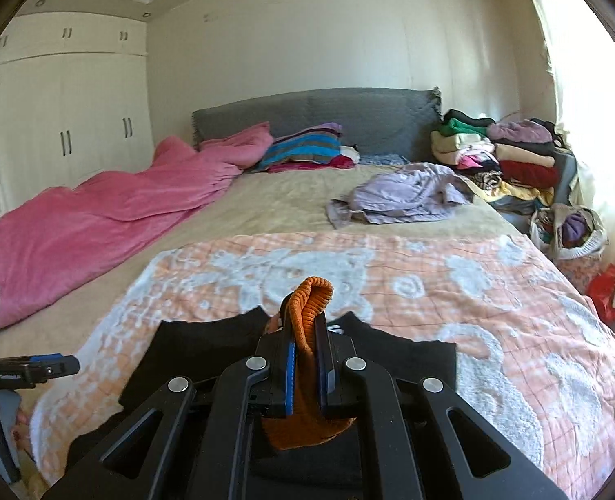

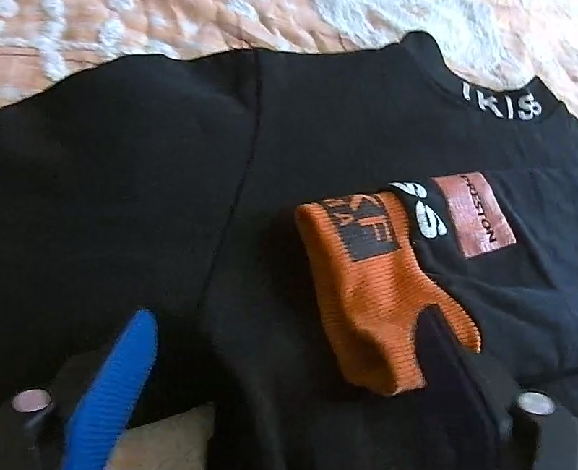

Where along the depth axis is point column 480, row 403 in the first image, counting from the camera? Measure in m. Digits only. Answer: 0.2
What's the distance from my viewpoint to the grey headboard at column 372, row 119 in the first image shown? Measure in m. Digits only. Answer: 1.7
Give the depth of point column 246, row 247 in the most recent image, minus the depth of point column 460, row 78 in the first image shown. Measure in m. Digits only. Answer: -1.3
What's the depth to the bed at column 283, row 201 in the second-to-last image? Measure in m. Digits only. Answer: 1.0
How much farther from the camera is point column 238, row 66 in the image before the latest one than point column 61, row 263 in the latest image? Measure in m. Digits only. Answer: 1.7
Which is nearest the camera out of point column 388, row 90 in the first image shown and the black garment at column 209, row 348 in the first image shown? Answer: black garment at column 209, row 348 in the first image shown
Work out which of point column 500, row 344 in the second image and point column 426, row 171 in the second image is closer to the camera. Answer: point column 500, row 344 in the second image
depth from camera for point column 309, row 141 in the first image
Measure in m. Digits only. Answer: 1.6
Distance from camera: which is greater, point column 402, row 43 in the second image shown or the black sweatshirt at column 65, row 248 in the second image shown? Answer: point column 402, row 43 in the second image shown
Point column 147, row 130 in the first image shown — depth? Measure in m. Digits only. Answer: 2.2
